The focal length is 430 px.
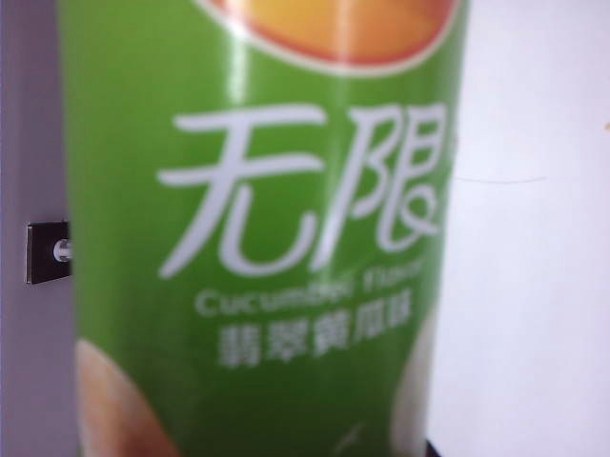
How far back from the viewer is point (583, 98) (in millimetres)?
201

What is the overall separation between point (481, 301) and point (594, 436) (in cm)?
8.3

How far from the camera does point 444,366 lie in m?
0.223

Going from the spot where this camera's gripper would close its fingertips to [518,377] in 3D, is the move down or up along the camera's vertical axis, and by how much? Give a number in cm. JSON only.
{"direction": "down", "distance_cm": 3.5}

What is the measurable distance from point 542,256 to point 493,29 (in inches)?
4.38

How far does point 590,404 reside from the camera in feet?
0.682

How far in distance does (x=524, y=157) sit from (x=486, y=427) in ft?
0.447

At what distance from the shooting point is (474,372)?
220 mm

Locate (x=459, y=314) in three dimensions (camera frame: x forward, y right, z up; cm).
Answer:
(22.0, 7.4, -4.3)

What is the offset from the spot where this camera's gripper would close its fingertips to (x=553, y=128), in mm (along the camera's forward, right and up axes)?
(110, 122, 86)

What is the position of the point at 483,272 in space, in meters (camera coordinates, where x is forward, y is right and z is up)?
(0.216, 0.085, -0.021)

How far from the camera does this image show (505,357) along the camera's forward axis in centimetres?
21.6

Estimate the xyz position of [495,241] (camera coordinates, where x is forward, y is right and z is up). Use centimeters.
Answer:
(21.4, 9.0, -0.6)

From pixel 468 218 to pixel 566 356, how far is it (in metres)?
0.081

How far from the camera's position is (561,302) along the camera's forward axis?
0.208m

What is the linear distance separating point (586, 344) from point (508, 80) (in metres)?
0.131

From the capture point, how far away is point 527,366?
21.4cm

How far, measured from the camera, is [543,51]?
0.668 ft

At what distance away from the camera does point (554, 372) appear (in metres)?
0.211

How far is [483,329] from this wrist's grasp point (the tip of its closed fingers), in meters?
0.156

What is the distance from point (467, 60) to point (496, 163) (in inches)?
2.05
